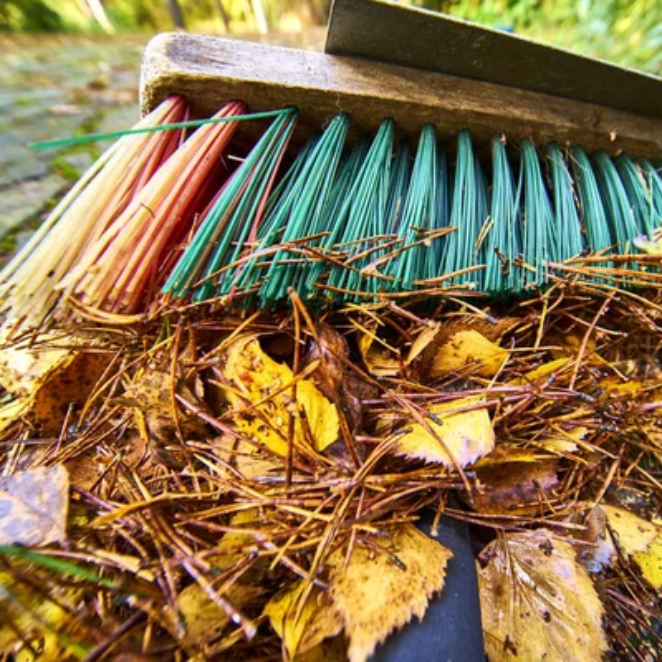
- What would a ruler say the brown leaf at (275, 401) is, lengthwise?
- 0.053m.
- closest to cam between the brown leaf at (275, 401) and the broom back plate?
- The brown leaf.
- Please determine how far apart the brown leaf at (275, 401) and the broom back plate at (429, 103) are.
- 0.175m.
